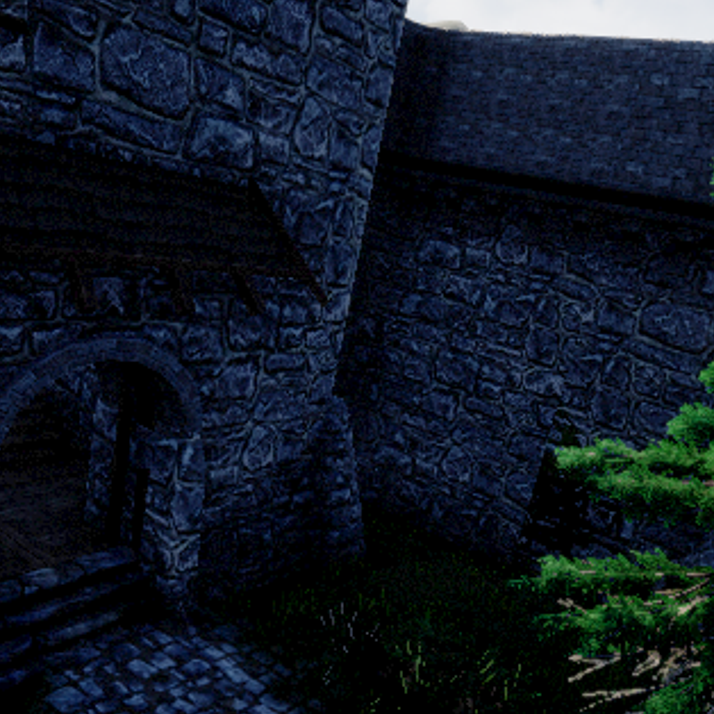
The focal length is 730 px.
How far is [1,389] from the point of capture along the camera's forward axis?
26.8 ft

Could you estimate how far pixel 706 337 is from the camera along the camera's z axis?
1346 centimetres

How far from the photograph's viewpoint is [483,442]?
16.2 metres

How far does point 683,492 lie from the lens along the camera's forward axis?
5.62 meters

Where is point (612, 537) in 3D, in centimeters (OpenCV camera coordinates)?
(526, 376, 1450)

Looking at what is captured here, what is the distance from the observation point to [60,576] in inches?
405

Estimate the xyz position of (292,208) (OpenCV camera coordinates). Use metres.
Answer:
(-0.95, -2.13, 11.13)

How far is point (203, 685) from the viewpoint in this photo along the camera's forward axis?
30.7ft

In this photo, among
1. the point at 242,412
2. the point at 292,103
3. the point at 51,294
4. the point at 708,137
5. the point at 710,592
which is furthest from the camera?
the point at 708,137

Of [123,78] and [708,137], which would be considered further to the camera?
[708,137]

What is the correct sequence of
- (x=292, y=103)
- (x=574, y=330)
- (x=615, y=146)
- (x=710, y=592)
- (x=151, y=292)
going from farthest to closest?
(x=574, y=330)
(x=615, y=146)
(x=292, y=103)
(x=151, y=292)
(x=710, y=592)

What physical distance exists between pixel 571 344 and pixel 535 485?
3.12 meters

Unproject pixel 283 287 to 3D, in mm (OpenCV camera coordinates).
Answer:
(-1127, -999, 11414)

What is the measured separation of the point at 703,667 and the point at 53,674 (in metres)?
7.84

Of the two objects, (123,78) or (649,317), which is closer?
(123,78)

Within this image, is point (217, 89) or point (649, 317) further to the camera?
point (649, 317)

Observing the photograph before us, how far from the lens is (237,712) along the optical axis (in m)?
8.93

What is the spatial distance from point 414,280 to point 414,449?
3.96 m

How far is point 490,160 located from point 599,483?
11.0 metres

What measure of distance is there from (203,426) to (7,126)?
15.6 feet

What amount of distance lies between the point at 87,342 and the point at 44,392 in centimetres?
736

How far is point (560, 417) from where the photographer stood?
15.1 m

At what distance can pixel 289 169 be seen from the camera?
10891mm
